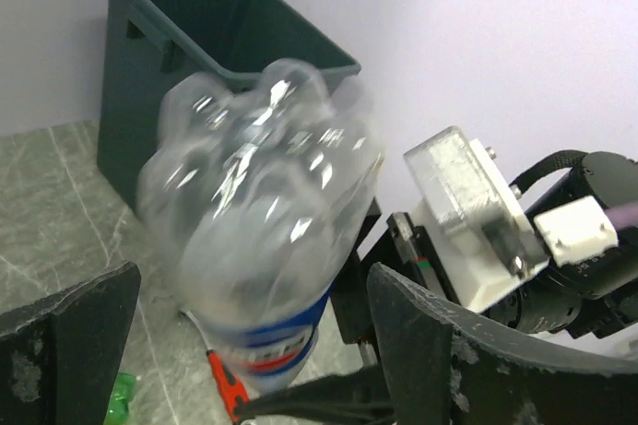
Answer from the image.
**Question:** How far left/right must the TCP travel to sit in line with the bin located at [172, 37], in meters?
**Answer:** It comes to 0.104m left.

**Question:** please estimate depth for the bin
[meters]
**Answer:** 0.442m, roughly.

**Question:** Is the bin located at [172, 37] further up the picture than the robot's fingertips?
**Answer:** Yes.

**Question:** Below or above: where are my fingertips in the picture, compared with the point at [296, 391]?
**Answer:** In the picture, the fingertips are above the point at [296, 391].

